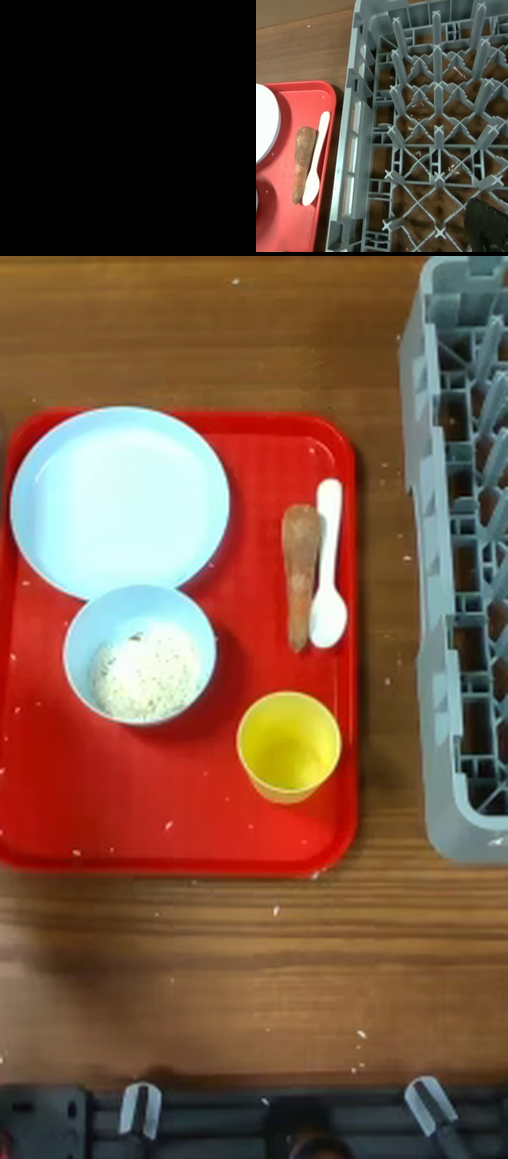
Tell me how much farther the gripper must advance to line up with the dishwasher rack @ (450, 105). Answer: Around 24.9 centimeters
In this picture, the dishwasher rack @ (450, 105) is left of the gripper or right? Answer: Right
